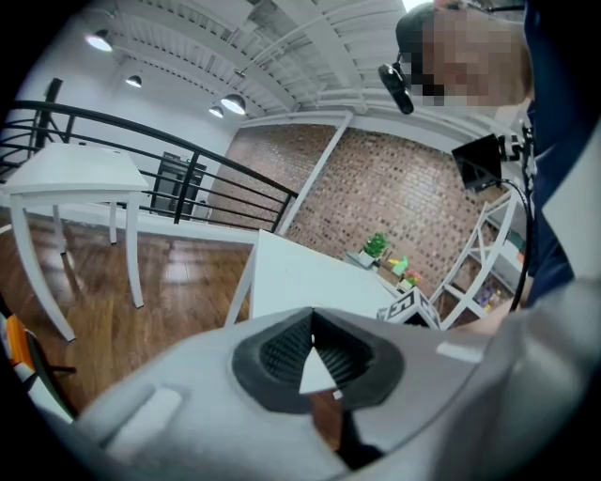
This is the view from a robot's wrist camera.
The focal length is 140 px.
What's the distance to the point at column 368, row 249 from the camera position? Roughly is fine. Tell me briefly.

Roughly 1.0m.

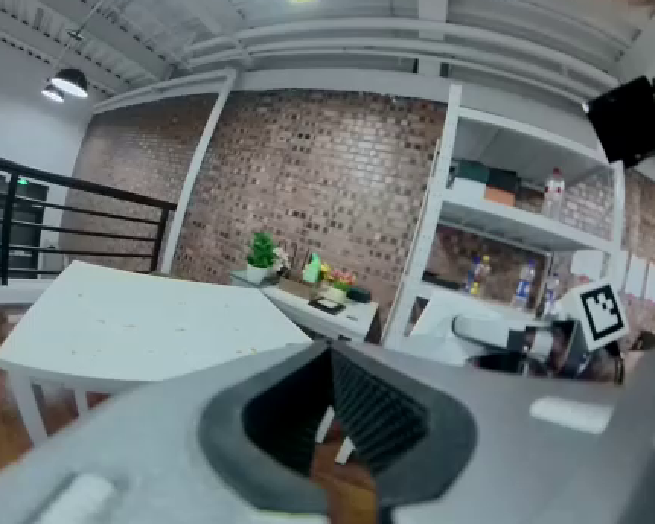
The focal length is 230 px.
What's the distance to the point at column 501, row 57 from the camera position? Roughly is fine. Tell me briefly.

Roughly 0.9m.

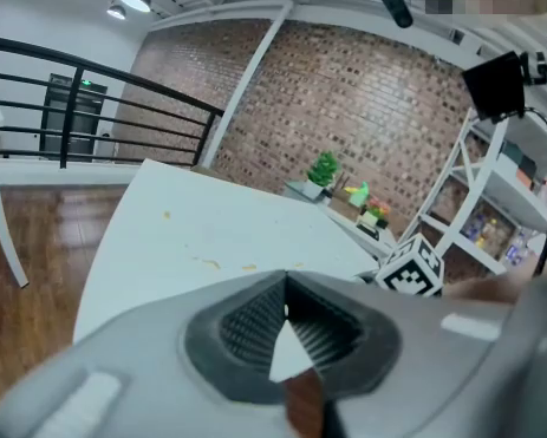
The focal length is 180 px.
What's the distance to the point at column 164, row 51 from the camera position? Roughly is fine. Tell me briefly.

Roughly 2.4m.

